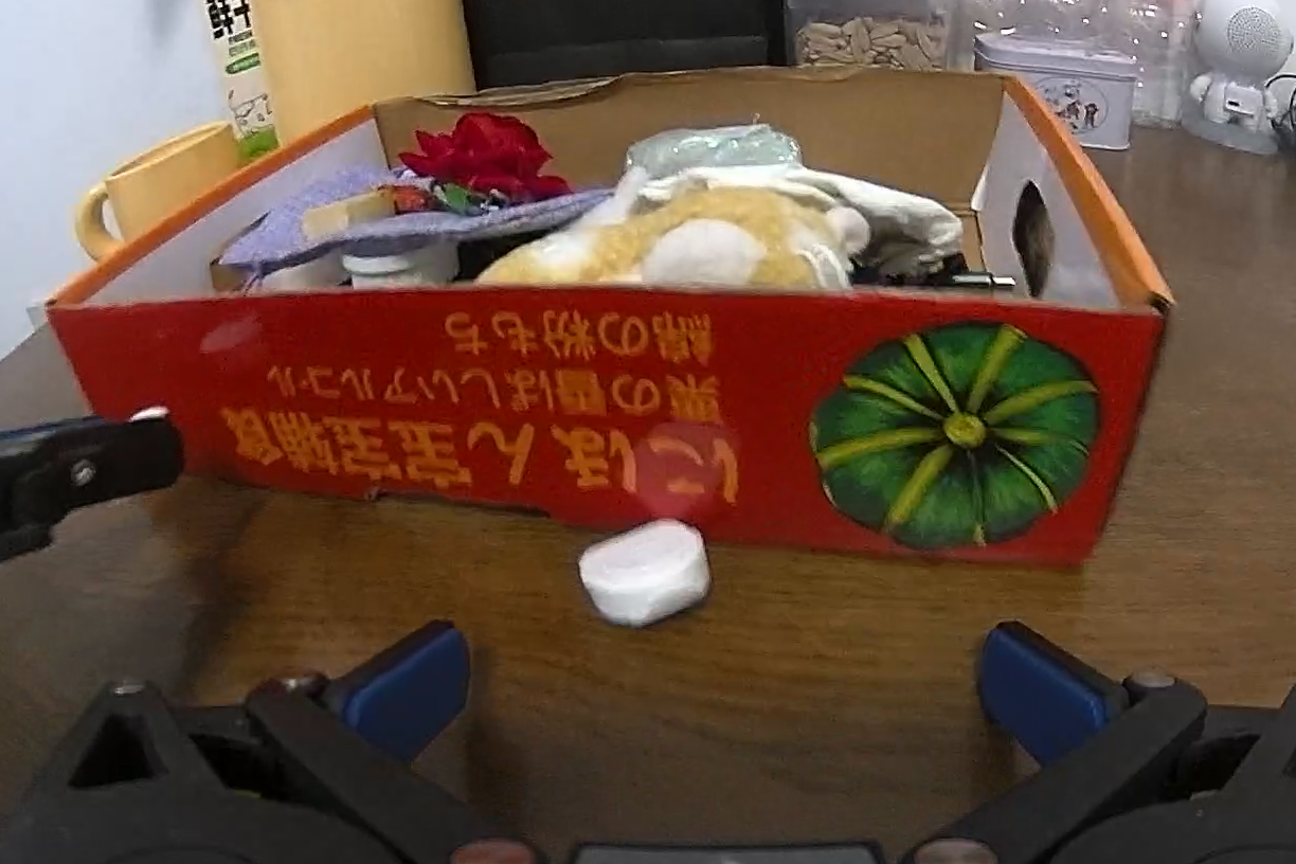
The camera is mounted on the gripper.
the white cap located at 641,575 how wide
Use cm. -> roughly 2.7 cm
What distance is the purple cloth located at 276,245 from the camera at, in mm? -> The depth is 244 mm.
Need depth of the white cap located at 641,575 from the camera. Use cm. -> Approximately 16.5 cm.
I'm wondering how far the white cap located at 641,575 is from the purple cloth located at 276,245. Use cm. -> 19.2 cm
